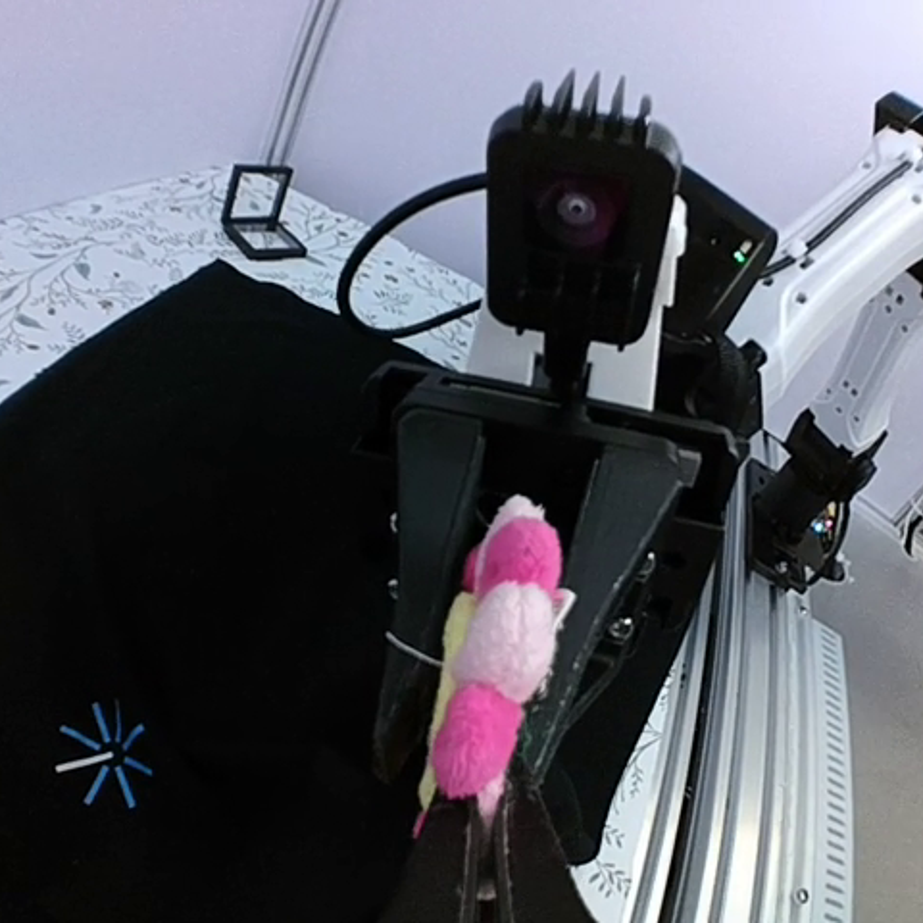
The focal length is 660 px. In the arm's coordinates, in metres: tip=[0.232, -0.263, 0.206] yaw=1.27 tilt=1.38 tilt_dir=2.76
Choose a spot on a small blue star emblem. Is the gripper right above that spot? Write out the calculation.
Small blue star emblem: pixel (112, 750)
Going straight down, the gripper lands at: (485, 790)
Offset right in the image ≈ -0.090 m
Offset up in the image ≈ 0.067 m
Image right, in the arm's axes = (cos(yaw), sin(yaw)) = (cos(1.27), sin(1.27)) = (0.296, 0.955)
Image up, in the arm's axes = (-sin(yaw), cos(yaw)) = (-0.955, 0.296)
Move = offset right · image right + offset up · image up = -0.090 · (0.296, 0.955) + 0.067 · (-0.955, 0.296) = (-0.091, -0.066) m
New position = tip + move = (0.232, -0.263) + (-0.091, -0.066) = (0.141, -0.329) m
Length of the move = √((-0.091)² + (-0.066)²) = 0.112 m
Lined up (within 0.02 m)? 0.112 ≥ 0.02, so no
